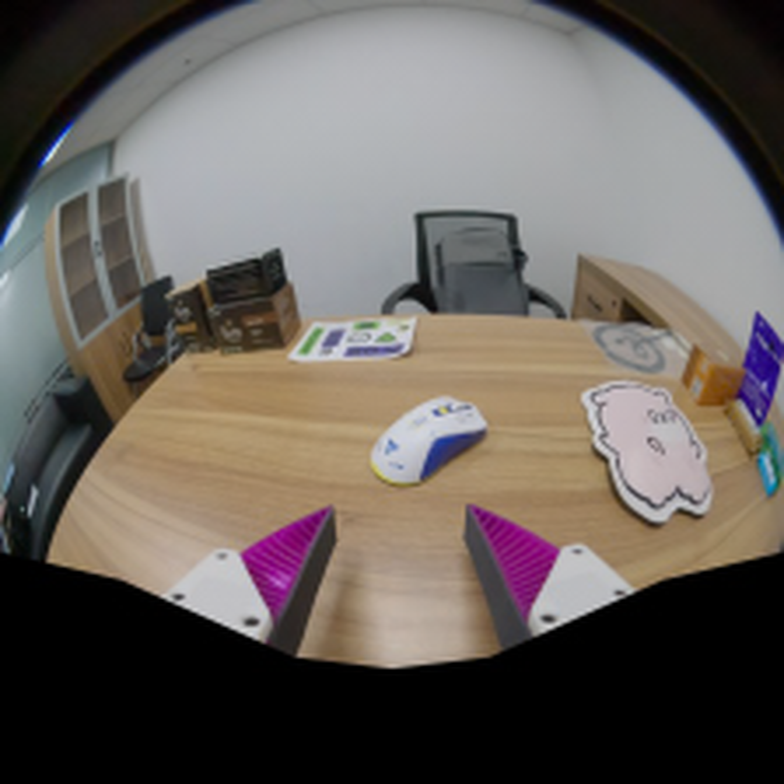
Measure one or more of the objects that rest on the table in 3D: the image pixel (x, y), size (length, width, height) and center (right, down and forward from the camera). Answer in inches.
white blue computer mouse: [425, 439], [4.5, 2.0, 1.4], [1.4, 1.8, 11.3] in

